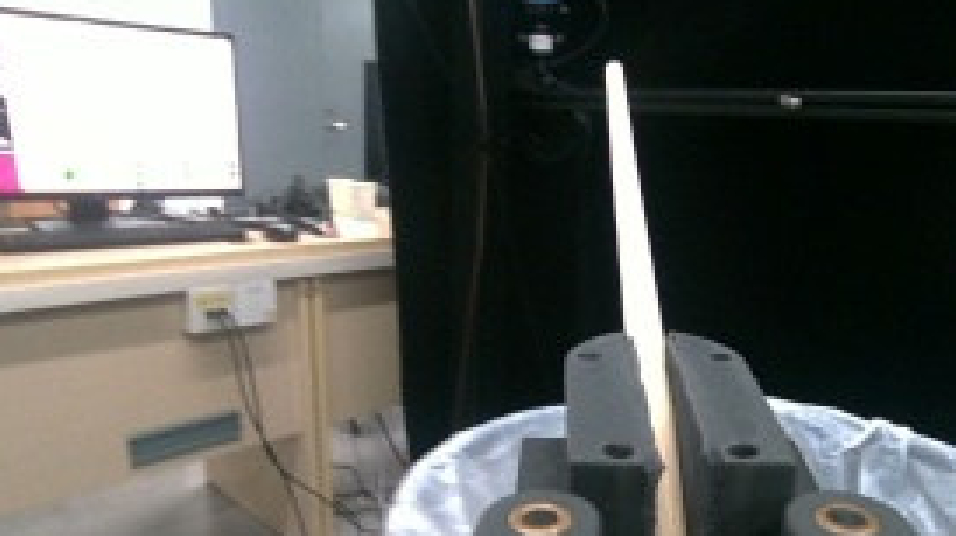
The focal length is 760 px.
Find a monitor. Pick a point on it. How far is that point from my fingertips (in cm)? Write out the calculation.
Where the fingertips would meet: at (636, 407), depth ~ 11.4 cm
Monitor: at (54, 106), depth ~ 146.8 cm
Ahead = object depth - fingertip depth = 146.8 - 11.4 = 135.4 cm
Right of the fingertips ~ -101.8 cm
Down from the fingertips ~ -49.6 cm
Straight-line distance = sqrt(ahead**2 + right**2 + down**2) = sqrt(135.4**2 + (-101.8)**2 + (-49.6)**2) = 176.5 cm
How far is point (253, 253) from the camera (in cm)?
149.8
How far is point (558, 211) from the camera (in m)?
1.48
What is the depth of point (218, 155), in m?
1.72
